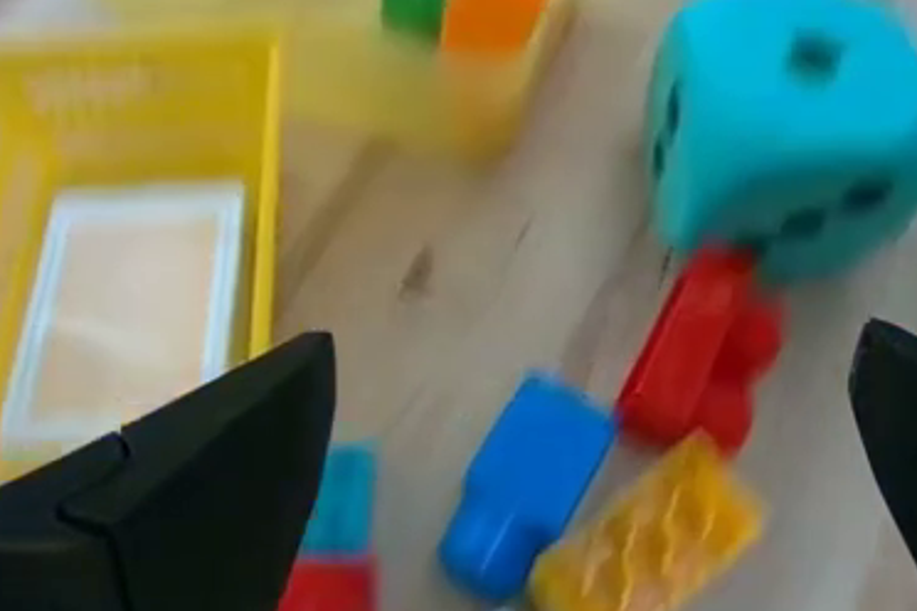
Q: If a line-scan sensor read this frame column by column starting from the left edge, which would it capture first, the red brick at (706,343) or the blue brick at (521,486)?
A: the blue brick
Q: Say someone nudges the orange-yellow brick at (652,540) straight away from the middle of the picture. Would it slide left or right?
A: right
Q: Would the centre of the photo get closer to the red brick at (706,343) if the red brick at (706,343) were nudged slightly rightward?
A: no
Q: After mirroring the image left-to-right, which would appear higher, the orange-yellow brick at (652,540) or the red brick at (706,343)?
A: the red brick
